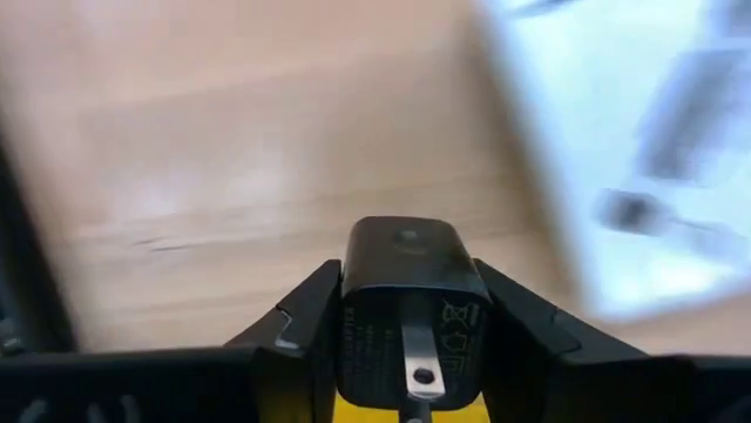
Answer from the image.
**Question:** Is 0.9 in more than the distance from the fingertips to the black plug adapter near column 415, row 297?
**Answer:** no

